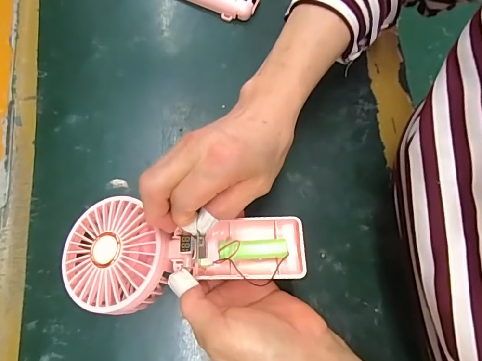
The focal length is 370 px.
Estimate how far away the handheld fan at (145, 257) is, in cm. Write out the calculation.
Opposite edges: (61, 255), (305, 255)
Physical size ≈ 18.3 cm
Size in the image = 305 - 61 = 244 px
Distance = focal length * physical size / size in the image = 370 * 18.3 / 244 = 27.8 cm
